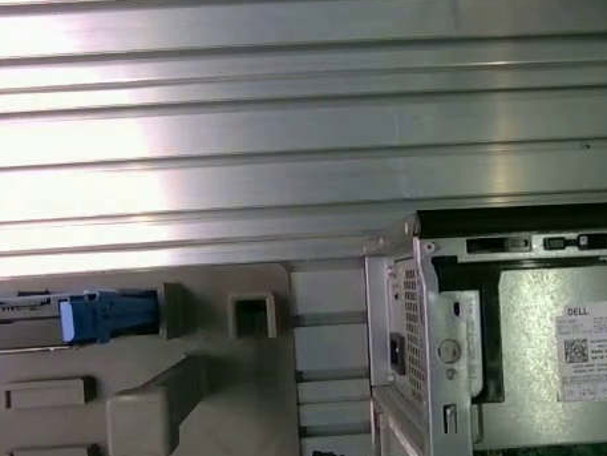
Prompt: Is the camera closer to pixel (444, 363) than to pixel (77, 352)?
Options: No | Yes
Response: Yes

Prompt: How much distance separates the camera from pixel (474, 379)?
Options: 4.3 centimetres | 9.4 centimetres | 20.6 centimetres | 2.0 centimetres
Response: 20.6 centimetres

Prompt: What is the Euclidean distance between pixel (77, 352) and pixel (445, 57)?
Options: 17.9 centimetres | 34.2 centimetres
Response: 34.2 centimetres

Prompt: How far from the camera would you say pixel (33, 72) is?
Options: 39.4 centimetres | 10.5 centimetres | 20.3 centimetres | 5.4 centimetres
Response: 39.4 centimetres

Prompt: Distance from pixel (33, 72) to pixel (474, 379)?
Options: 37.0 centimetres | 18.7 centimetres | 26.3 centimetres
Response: 37.0 centimetres

